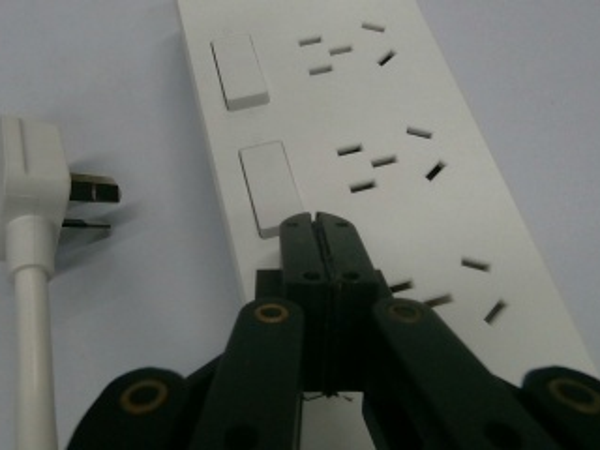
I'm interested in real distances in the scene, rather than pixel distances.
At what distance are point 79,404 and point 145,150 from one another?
0.292 ft

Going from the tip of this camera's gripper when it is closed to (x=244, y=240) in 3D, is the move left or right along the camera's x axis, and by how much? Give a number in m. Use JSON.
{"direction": "left", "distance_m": 0.018}

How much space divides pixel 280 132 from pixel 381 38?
0.170 feet

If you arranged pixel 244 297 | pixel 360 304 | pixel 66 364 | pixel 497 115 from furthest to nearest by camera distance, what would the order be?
pixel 497 115 > pixel 66 364 > pixel 244 297 > pixel 360 304

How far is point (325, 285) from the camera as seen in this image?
0.076 meters

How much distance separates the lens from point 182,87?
0.527ft

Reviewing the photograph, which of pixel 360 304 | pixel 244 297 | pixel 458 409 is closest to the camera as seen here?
pixel 458 409

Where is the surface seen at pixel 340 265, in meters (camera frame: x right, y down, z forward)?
(0.008, 0.008, 0.080)

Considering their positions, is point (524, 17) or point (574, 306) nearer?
point (574, 306)

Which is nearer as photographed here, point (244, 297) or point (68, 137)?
point (244, 297)

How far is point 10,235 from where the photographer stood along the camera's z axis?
10.2cm

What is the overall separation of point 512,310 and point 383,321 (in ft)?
0.205

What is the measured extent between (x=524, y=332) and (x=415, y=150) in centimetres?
6.0

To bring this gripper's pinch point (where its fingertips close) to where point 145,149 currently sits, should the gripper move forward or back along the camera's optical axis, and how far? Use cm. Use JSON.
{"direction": "forward", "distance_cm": 3.7}

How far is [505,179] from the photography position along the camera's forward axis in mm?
156

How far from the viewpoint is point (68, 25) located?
6.60 inches

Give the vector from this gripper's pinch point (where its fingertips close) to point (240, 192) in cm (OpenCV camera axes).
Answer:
(-1.9, -1.7, 0.7)

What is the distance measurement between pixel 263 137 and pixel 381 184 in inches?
1.54

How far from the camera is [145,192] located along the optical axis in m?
0.145

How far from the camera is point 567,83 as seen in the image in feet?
0.568

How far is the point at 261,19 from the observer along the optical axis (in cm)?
14.3

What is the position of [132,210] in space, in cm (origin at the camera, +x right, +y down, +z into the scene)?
(-6.0, -0.5, 14.2)

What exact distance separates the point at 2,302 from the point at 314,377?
112 millimetres

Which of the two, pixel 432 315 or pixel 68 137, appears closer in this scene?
pixel 432 315

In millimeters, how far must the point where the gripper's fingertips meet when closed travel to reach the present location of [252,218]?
19

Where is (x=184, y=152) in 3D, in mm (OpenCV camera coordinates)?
(-44, -27, 151)

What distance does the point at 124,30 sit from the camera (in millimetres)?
168
